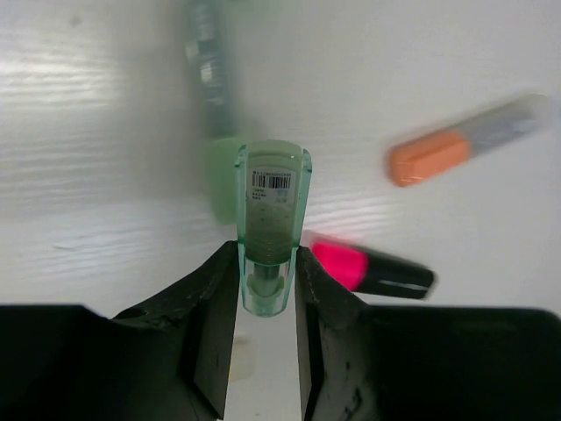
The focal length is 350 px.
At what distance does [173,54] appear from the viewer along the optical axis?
0.478 ft

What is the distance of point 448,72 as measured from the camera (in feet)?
0.64

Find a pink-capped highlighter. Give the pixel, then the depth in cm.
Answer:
(368, 269), 21.2 cm

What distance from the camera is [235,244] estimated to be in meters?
0.14

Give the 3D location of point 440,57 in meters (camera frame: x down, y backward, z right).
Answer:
(-0.086, -0.189, 0.088)

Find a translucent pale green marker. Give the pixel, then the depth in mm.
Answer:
[274,210], 127 mm

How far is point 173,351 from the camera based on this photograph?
58 mm

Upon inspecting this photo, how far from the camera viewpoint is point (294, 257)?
0.15 metres

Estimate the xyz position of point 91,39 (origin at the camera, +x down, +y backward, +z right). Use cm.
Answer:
(-6.9, -13.5, -7.5)

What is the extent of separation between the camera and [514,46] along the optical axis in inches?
7.95

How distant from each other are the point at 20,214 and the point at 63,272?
34 mm

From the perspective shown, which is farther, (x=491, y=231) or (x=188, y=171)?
(x=491, y=231)

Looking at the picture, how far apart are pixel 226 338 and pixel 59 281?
0.11 meters

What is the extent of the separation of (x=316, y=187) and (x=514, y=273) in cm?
21.7

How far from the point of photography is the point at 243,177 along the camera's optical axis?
4.87 inches

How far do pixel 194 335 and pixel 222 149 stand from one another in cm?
10.1

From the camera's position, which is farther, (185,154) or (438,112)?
(438,112)

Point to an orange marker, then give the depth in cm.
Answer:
(465, 145), 20.1 cm

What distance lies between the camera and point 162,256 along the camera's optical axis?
18.1 centimetres

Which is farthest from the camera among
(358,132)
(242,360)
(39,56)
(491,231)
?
(491,231)
